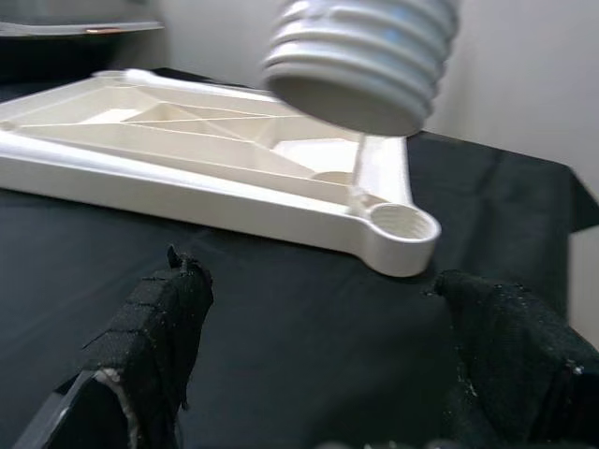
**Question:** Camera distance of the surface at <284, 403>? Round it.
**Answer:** I'd say 7 inches.

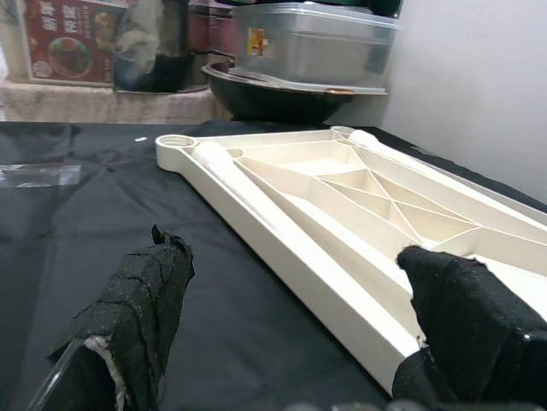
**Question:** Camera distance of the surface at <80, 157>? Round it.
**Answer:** I'd say 17 inches.

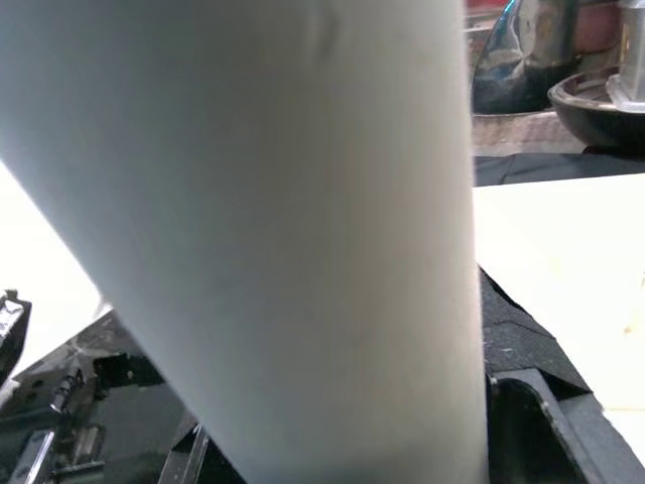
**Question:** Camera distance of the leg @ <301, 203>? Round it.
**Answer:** I'd say 2 inches.

